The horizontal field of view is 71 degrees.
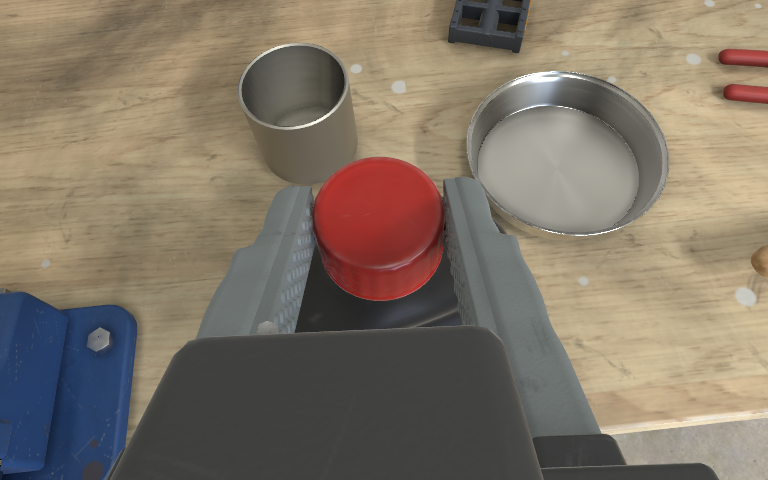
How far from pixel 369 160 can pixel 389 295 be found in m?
0.04

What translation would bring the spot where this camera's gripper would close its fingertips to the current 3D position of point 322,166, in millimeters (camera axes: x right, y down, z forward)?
(-48, -49, 268)

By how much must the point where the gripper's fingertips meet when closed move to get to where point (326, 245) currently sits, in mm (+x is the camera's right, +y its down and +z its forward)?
(-14, 12, -18)

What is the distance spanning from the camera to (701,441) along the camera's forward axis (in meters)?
1.16

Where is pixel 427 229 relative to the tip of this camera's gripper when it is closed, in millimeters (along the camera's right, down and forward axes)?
(14, 8, -17)

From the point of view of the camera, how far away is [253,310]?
0.355 feet

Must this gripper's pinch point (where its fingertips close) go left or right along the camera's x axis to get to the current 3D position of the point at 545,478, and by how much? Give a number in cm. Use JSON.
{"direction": "right", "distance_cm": 2.0}

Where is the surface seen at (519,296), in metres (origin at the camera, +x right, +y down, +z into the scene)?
(0.027, 0.011, 0.107)

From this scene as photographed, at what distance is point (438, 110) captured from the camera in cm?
48.2

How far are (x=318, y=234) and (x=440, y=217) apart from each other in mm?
35

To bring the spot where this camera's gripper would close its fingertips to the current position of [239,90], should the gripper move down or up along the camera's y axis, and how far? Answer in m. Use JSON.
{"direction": "up", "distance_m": 0.101}

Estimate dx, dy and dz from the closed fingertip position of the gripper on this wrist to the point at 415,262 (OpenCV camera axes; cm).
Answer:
(1.0, 1.7, -1.9)

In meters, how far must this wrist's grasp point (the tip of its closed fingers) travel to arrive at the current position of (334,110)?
0.24

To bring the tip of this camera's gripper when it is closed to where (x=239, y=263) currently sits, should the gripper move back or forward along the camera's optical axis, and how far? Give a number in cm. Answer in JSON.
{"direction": "back", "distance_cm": 4.3}

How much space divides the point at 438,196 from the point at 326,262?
38mm

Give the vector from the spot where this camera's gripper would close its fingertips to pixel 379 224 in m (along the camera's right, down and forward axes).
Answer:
(0.000, 0.006, -0.015)

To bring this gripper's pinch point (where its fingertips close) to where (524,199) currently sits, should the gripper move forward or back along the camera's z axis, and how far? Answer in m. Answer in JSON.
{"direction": "forward", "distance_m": 0.257}

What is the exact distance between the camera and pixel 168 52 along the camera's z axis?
52.8 cm

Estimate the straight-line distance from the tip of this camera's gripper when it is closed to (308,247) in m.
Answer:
0.03

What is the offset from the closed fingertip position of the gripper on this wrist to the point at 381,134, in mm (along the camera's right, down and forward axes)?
(-1, -82, 305)
